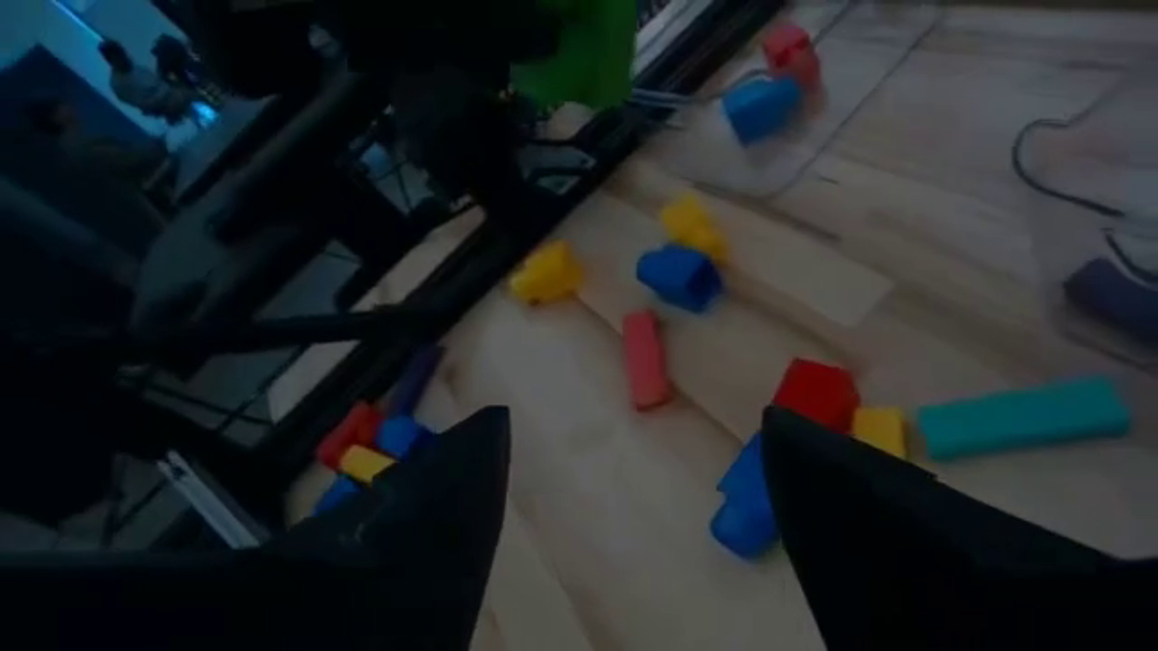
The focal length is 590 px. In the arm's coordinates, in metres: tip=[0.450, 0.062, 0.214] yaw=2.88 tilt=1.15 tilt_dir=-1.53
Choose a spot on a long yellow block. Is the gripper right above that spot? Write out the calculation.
Long yellow block: pixel (878, 422)
Spot straight below the gripper: (891, 648)
Gap right in the image ≈ 0.027 m (measured parallel to the ground, though from here the point appears left of the landing spot)
Gap up in the image ≈ 0.096 m
Image right, in the arm's axes = (cos(yaw), sin(yaw)) = (cos(2.88), sin(2.88)) = (-0.966, 0.259)
Image up, in the arm's axes = (-sin(yaw), cos(yaw)) = (-0.259, -0.966)
Move = gap right × image right + gap up × image up = 0.027 × (-0.966, 0.259) + 0.096 × (-0.259, -0.966) = (-0.051, -0.086) m
Target = tip + move = (0.450, 0.062) + (-0.051, -0.086) = (0.399, -0.024) m
Length of the move = √((-0.051)² + (-0.086)²) = 0.100 m
Lined up (within 0.02 m)? 0.100 ≥ 0.02, so no
